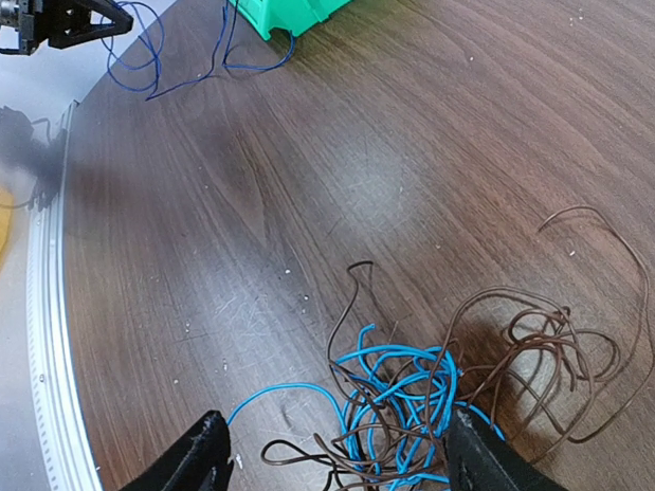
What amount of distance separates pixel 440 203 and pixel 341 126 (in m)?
0.09

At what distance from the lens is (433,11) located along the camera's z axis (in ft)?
0.80

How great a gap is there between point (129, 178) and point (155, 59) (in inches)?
9.24

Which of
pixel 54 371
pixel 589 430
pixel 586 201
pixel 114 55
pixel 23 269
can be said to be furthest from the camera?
pixel 114 55

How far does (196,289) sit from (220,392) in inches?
3.05

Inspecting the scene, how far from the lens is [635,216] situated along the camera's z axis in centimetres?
13.9

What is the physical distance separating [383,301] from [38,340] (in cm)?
45.1

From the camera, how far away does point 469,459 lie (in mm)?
74

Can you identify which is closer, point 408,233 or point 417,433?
point 417,433

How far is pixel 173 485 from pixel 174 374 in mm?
200

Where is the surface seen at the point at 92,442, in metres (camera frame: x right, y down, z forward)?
(-0.224, 0.188, 0.255)

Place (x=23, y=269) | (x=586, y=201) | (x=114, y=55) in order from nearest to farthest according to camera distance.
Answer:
(x=586, y=201) < (x=23, y=269) < (x=114, y=55)

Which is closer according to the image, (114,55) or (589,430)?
(589,430)

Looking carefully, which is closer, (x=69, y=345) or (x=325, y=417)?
(x=325, y=417)

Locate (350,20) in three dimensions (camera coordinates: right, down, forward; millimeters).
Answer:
(20, -203, 280)

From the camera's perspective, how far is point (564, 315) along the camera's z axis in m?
0.14

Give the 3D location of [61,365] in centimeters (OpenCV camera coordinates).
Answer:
(-29.9, 13.6, 31.2)

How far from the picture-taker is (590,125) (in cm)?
16.3

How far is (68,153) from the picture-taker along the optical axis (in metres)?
0.50

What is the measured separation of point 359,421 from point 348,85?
22.6 centimetres

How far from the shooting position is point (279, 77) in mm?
291

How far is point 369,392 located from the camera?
6.51 inches

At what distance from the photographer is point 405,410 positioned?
0.534 ft
